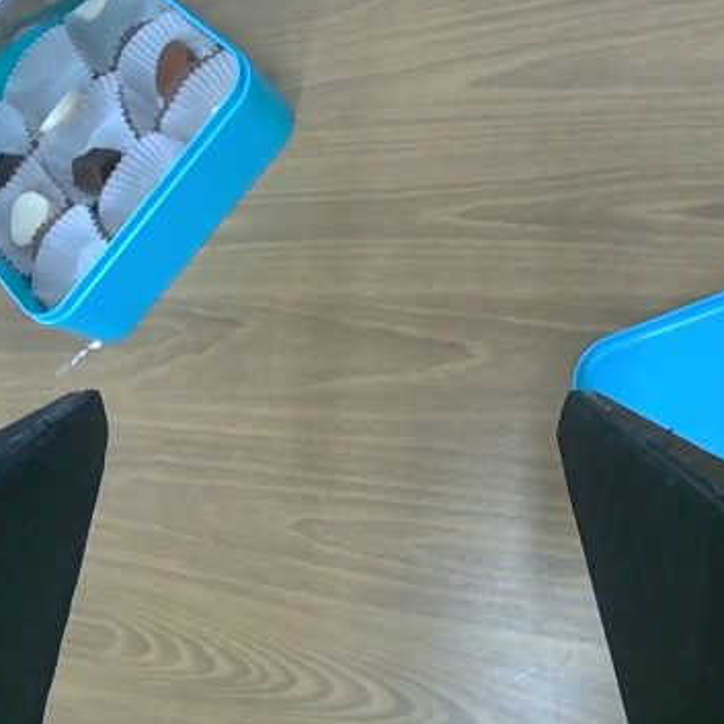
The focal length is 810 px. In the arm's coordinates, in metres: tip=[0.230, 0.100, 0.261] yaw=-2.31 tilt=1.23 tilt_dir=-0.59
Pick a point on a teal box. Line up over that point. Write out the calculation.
Teal box: pixel (247, 130)
Where the gripper would land: (538, 553)
Offset right in the picture ≈ -0.134 m
Offset up in the picture ≈ 0.231 m
Picture right, in the arm's axes = (cos(yaw), sin(yaw)) = (cos(-2.31), sin(-2.31)) = (-0.674, -0.739)
Picture up, in the arm's axes = (-sin(yaw), cos(yaw)) = (0.739, -0.674)
Move = offset right * picture right + offset up * picture up = -0.134 * (-0.674, -0.739) + 0.231 * (0.739, -0.674) = (0.261, -0.057) m
New position = tip + move = (0.230, 0.100) + (0.261, -0.057) = (0.491, 0.043) m
Length of the move = sqrt(0.261^2 + (-0.057)^2) = 0.267 m
Lined up to begin with (within 0.02 m)? 0.267 >= 0.02, so no
